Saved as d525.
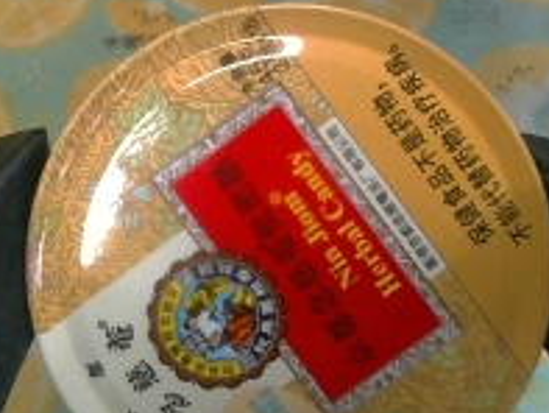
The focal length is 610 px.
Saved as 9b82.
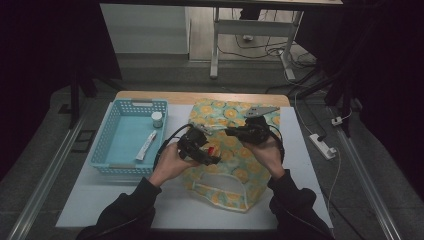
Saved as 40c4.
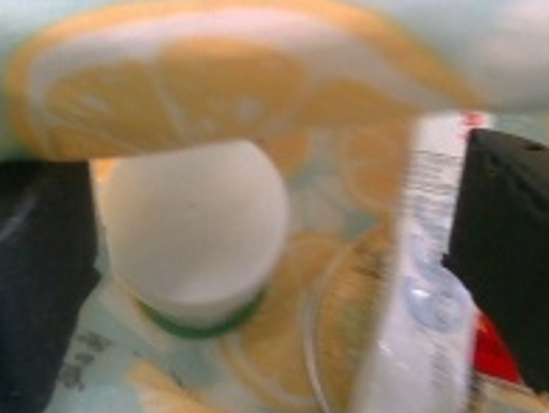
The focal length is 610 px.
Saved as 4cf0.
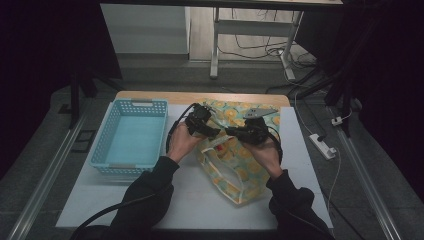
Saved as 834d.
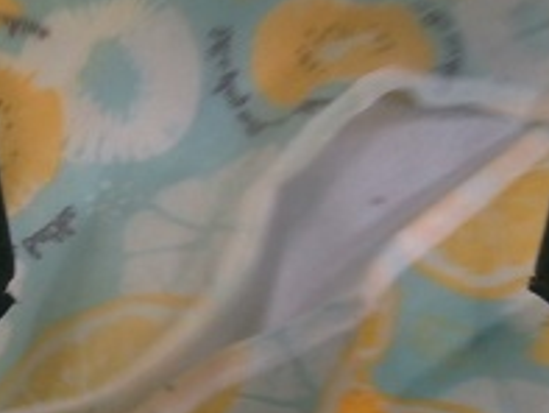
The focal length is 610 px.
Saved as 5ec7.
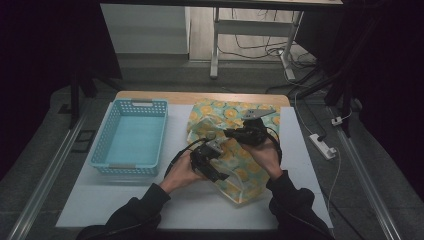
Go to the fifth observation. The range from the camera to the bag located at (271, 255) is 13.5 cm.
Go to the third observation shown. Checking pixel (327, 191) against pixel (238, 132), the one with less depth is pixel (238, 132).
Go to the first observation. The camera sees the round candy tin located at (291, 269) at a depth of 7.3 cm.
